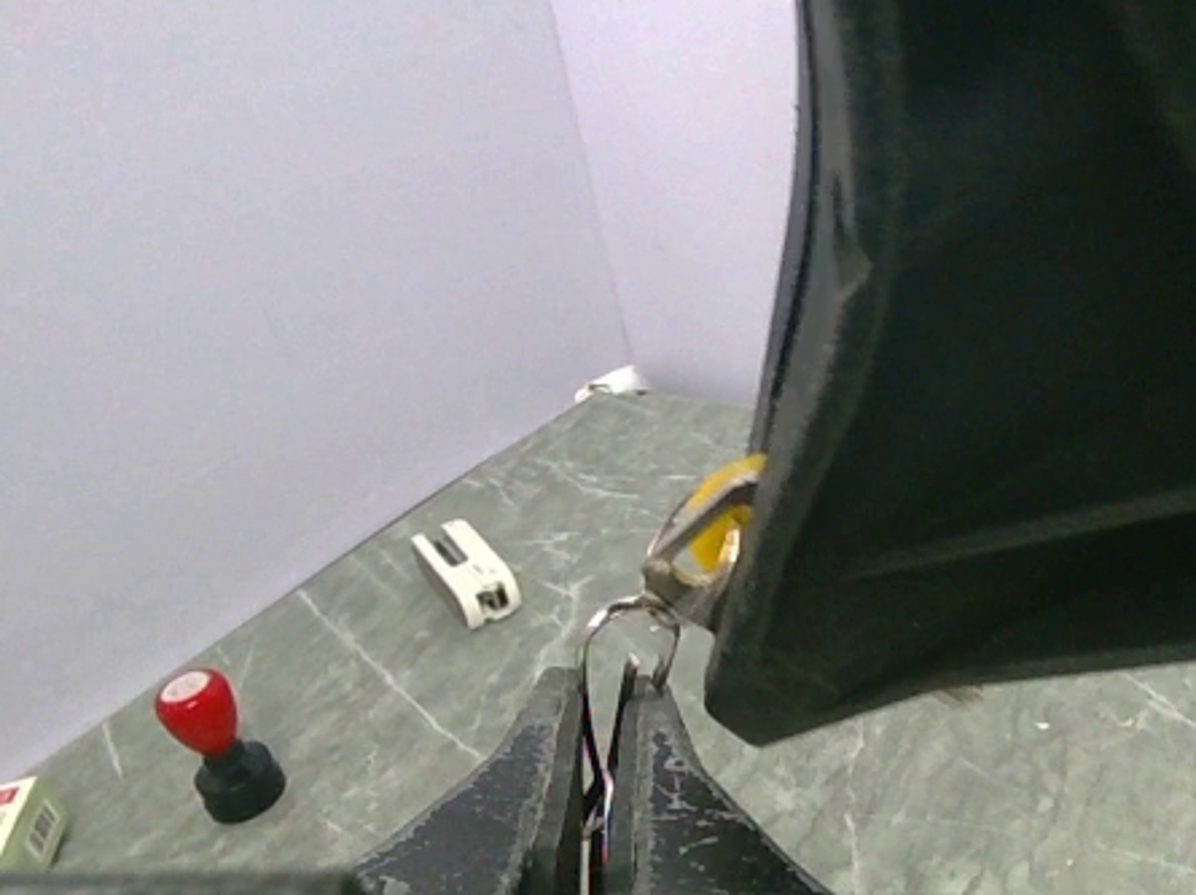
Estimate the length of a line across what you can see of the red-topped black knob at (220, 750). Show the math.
Real size ~ 8.0 cm
Edges: (177, 679), (257, 812)
Size in pixels = sqrt((257 - 177)**2 + (812 - 679)**2) = 155 px
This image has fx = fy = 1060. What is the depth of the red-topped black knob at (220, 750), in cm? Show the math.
Distance = focal length * real size / size in pixels = 1060 * 8.0 / 155 = 54.7 cm
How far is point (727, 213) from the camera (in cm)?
81.5
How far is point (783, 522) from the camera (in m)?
0.109
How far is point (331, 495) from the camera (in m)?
0.768
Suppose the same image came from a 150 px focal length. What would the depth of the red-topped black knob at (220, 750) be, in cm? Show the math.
Distance = focal length * real size / size in pixels = 150 * 8.0 / 155 = 7.7 cm
